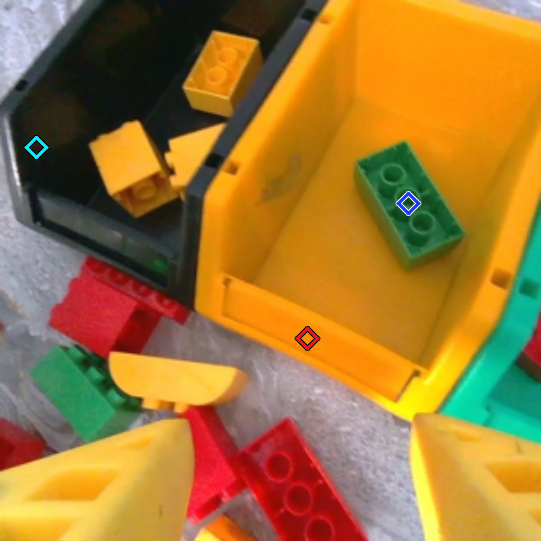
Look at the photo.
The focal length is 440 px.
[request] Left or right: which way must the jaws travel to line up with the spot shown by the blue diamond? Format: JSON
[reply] {"answer": "right"}
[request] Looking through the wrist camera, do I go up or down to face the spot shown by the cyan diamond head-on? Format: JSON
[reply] {"answer": "up"}
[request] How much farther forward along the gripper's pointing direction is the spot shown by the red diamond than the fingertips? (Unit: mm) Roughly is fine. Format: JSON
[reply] {"answer_mm": 97}
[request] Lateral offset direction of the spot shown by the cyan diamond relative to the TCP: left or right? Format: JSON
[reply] {"answer": "left"}
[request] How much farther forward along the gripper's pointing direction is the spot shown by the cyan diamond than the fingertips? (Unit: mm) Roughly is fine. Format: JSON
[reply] {"answer_mm": 164}
